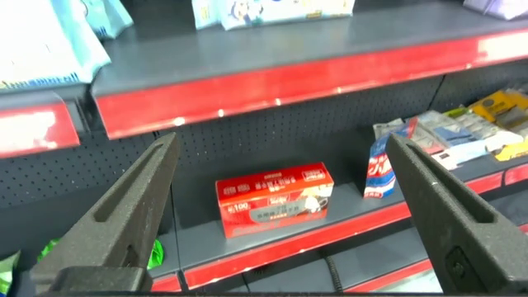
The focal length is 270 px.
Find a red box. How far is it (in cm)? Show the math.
Pixel: (275, 200)
Edges: (219, 210), (333, 187)
Size in pixels = sqrt((333 - 219)**2 + (210 - 187)**2) = 116 px
Actual size ~ 23.8 cm
Depth = focal length * actual size / size in pixels = 270 * 23.8 / 116 = 55.4 cm
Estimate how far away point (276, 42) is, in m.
0.352
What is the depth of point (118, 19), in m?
0.393
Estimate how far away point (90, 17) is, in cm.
35.0
